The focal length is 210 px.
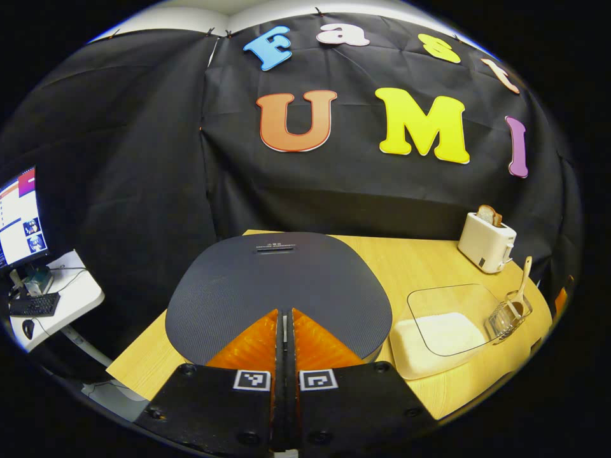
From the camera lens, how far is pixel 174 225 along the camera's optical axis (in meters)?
0.775

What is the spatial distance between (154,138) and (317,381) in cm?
95.5

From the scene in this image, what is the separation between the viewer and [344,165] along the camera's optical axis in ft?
2.268

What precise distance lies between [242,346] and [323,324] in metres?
0.069

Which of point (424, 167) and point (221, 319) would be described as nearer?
point (221, 319)

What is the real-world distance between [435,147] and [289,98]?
1.899ft

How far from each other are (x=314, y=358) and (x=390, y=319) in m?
0.087

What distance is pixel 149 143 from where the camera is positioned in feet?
1.899

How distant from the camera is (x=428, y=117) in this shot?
0.515 m

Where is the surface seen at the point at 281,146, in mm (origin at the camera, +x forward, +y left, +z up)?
(725, 86, 363)

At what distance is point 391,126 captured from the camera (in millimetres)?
583

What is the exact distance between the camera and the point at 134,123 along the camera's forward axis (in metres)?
0.482

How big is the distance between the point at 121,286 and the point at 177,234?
41.3 cm

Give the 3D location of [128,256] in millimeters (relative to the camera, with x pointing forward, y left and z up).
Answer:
(617, 754, -133)

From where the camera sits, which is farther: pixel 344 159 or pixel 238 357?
pixel 344 159

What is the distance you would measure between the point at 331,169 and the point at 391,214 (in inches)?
11.49

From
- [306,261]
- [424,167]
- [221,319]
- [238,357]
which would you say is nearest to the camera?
[238,357]

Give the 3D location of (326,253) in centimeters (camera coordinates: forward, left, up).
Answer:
(22.2, -2.3, -3.1)

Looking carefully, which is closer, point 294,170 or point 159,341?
point 159,341

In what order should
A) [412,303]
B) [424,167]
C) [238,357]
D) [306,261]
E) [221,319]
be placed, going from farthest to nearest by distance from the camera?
[424,167] > [412,303] > [306,261] > [221,319] > [238,357]

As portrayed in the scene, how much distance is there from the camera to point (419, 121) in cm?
53.7

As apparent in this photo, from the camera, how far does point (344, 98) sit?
23.38 inches

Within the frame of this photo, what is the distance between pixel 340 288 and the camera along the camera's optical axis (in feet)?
0.569
